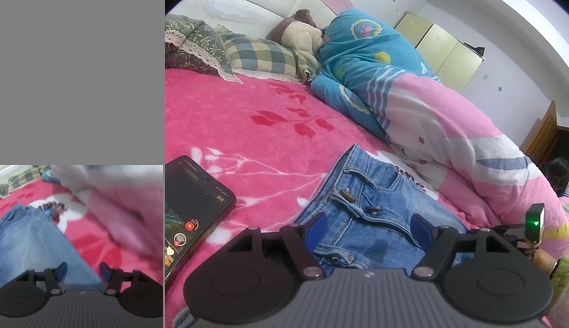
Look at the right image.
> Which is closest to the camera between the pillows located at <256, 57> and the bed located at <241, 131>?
bed
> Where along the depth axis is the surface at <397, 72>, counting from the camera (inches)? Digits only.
18.5
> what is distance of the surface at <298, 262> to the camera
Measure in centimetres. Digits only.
6.5
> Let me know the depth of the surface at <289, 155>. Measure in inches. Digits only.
8.6
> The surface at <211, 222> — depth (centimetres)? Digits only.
8.9
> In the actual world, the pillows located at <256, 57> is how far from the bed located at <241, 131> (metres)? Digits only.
0.365
